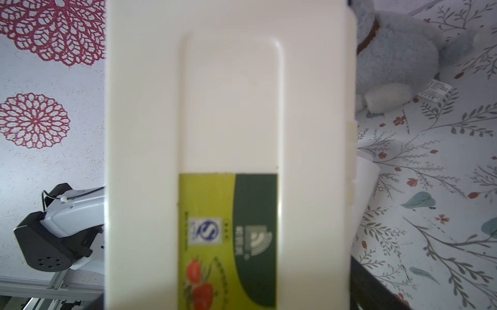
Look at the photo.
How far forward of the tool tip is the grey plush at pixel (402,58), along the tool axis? 0.212 metres
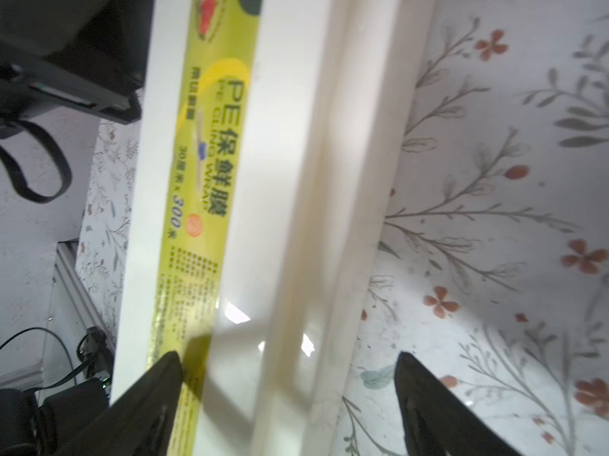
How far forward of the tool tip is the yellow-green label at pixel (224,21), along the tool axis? 0.038 metres
